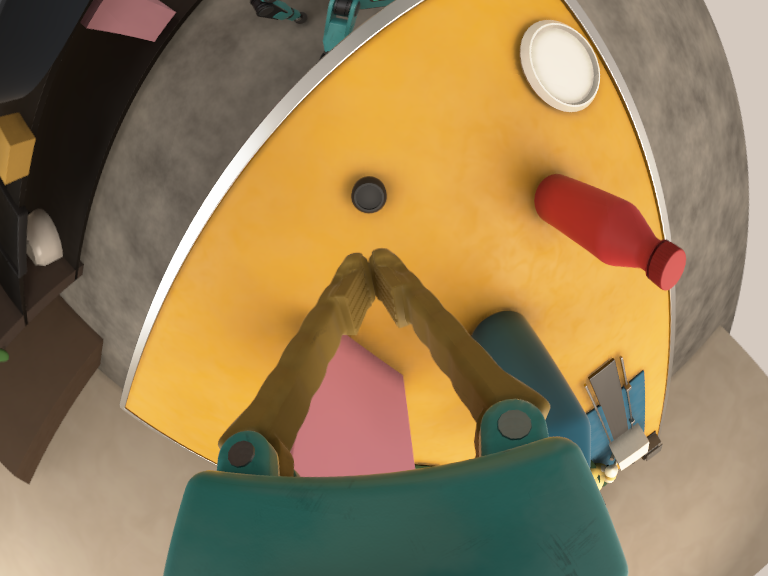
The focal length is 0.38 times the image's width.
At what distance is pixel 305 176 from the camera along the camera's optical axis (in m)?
0.267

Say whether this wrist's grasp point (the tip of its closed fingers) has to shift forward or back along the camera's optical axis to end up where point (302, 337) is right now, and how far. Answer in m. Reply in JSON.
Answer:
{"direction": "back", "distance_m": 0.060}

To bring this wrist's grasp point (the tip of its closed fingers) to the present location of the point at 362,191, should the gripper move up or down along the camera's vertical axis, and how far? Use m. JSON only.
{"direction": "up", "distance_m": 0.082}

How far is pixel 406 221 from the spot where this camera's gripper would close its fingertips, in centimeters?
13.9

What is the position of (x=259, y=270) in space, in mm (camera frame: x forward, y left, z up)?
(317, 145, 20)

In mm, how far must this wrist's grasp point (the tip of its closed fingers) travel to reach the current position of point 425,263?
158

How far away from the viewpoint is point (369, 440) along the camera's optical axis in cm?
26.7

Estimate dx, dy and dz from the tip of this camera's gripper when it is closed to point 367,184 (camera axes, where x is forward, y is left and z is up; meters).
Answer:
(0.078, 0.008, 0.086)

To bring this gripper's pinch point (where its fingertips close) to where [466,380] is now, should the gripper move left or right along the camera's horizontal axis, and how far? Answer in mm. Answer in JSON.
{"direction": "right", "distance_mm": 34}

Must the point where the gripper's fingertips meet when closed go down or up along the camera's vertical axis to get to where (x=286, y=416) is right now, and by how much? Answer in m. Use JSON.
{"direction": "down", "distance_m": 0.054}

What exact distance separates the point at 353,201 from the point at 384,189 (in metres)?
0.031

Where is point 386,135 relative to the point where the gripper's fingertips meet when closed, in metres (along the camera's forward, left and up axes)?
(0.074, -0.010, 0.136)

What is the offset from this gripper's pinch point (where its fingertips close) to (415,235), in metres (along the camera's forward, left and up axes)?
(0.129, -0.041, 0.047)

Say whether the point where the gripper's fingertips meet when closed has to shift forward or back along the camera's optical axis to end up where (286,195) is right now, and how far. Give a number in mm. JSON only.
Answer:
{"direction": "forward", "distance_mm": 99}

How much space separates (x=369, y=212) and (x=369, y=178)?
33mm

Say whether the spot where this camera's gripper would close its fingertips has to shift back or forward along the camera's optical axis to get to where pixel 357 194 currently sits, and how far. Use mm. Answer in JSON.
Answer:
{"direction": "forward", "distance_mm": 86}

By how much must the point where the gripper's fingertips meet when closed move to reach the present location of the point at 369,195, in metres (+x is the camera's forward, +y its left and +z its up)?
(0.087, 0.006, 0.078)

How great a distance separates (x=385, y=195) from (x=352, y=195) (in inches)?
1.22

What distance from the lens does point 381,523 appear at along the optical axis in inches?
1.64

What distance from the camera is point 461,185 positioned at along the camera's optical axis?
27.9 centimetres
